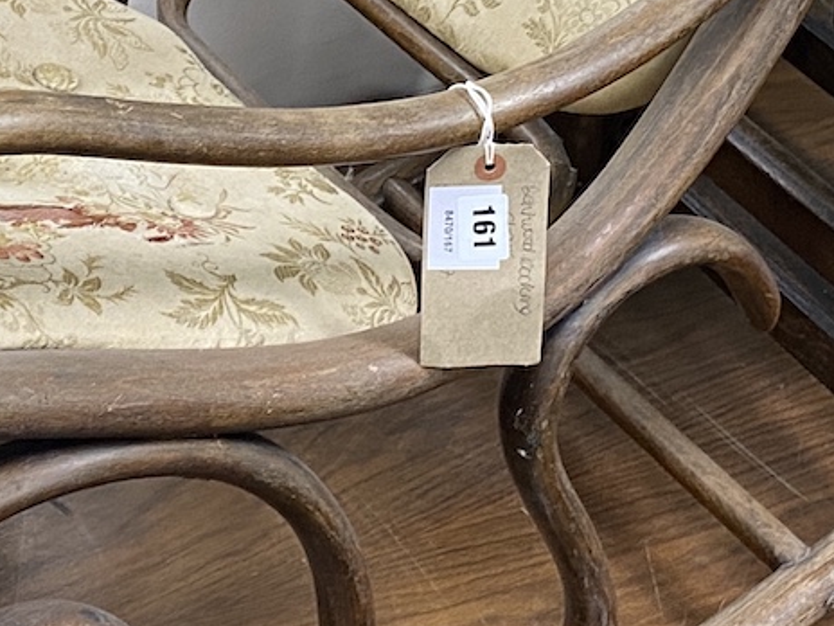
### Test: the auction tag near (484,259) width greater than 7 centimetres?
No.

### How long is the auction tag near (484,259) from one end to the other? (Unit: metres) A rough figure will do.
0.10 metres.

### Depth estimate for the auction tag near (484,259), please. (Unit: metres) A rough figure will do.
1.74 metres.

